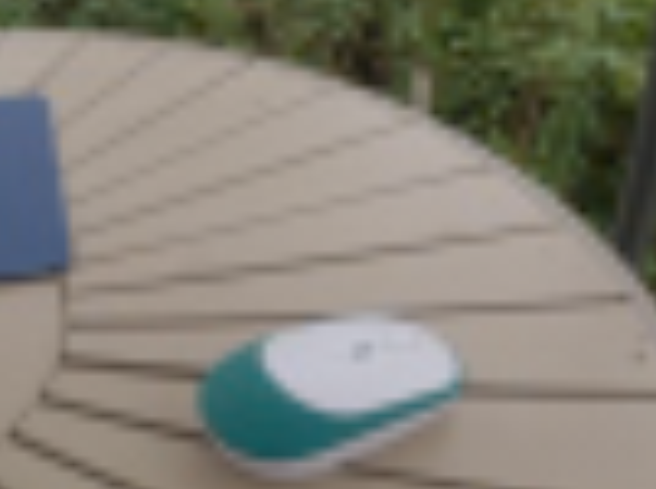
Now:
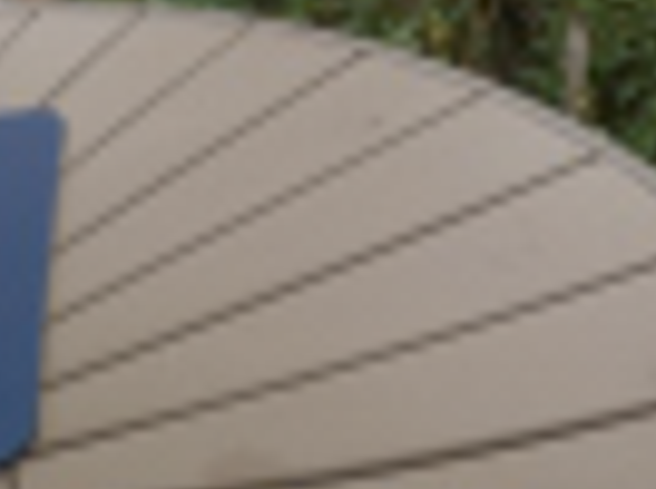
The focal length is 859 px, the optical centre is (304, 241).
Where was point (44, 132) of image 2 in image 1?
[36, 106]
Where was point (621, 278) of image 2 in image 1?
[429, 185]
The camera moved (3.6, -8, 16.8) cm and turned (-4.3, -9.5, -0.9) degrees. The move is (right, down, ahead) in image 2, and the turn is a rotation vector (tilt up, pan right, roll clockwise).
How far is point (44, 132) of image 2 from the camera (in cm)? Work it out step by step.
In image 1: (36, 106)
Lens distortion: too large to triangulate
Depth ≈ 37.4 cm
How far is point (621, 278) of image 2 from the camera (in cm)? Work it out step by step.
In image 1: (429, 185)
Lens distortion: too large to triangulate
Depth ≈ 29.7 cm
